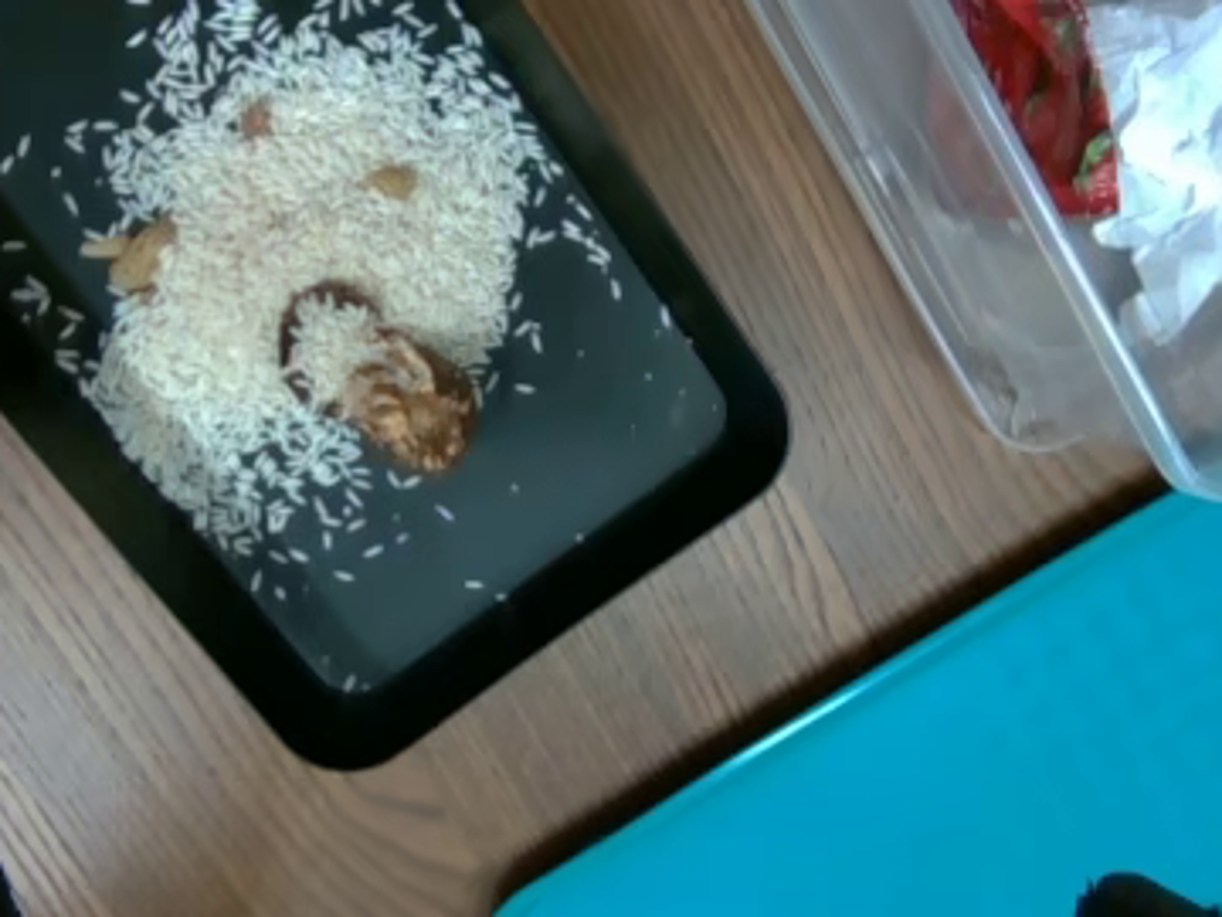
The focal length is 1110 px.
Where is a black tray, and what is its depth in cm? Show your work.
Location: (626, 456)
Edges: (11, 416), (539, 35)
Size in pixels = √((539 − 11)² + (416 − 35)²) = 651 px
Physical size ≈ 19.9 cm
Depth = focal length × physical size / size in pixels = 1110 × 19.9 / 651 = 33.9 cm
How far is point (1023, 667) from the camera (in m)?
0.39
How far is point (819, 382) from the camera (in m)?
0.37
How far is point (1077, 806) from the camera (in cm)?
40.7
